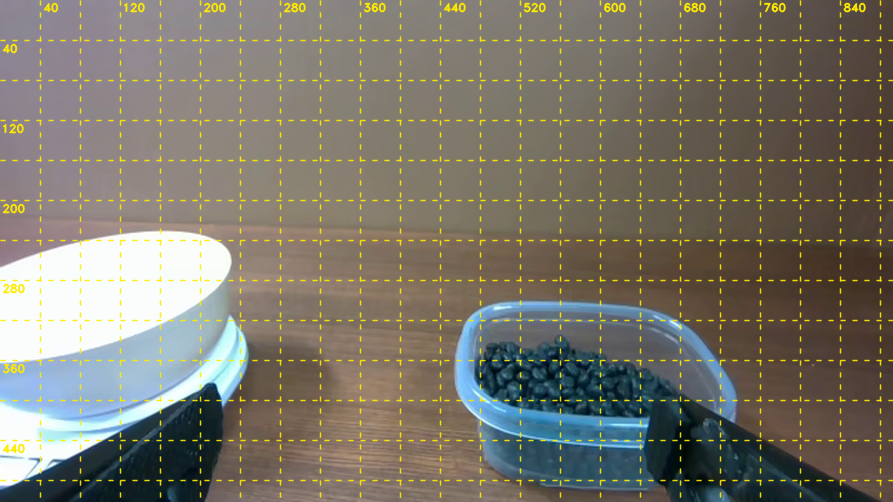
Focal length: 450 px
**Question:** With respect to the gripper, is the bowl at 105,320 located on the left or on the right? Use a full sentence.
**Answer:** With the gripper as reference, the bowl at 105,320 sits to the left.

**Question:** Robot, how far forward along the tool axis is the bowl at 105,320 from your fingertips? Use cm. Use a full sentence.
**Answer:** The approach-axis offset between the TCP and the bowl at 105,320 is 22.8 centimeters.

